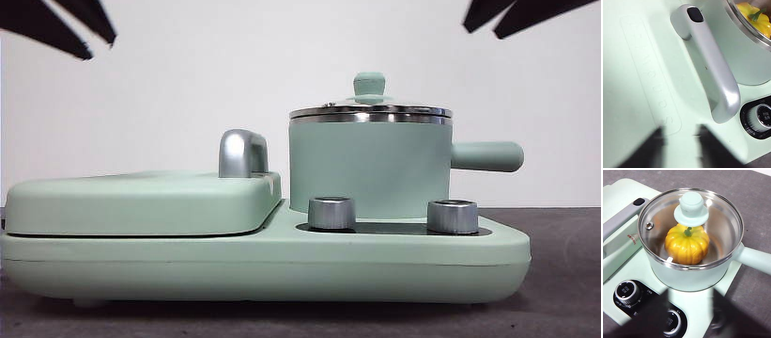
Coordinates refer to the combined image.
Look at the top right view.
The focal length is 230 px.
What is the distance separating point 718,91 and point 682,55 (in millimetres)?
66

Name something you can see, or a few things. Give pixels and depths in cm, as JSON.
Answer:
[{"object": "flat cover", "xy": [619, 72], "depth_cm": 23.2}]

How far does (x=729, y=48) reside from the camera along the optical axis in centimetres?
28.1

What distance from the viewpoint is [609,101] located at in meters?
0.216

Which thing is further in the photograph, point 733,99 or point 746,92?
point 746,92

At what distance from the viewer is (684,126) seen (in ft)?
0.767

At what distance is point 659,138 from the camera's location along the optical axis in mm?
104

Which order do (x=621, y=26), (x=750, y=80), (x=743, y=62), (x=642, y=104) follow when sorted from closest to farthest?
(x=642, y=104), (x=621, y=26), (x=743, y=62), (x=750, y=80)

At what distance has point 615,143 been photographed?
0.202 meters

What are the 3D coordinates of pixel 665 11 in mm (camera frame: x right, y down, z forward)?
(-27, -94, 290)

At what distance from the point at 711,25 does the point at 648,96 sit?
0.421ft

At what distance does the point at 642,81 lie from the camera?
0.778 feet

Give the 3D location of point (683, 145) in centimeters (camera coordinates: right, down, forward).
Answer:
(-0.4, 6.1, 22.5)

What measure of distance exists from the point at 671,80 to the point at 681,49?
47 millimetres

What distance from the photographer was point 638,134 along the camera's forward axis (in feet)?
0.699

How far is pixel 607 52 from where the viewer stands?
0.236 metres

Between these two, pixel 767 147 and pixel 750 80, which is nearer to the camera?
pixel 767 147

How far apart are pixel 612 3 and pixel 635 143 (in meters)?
0.167
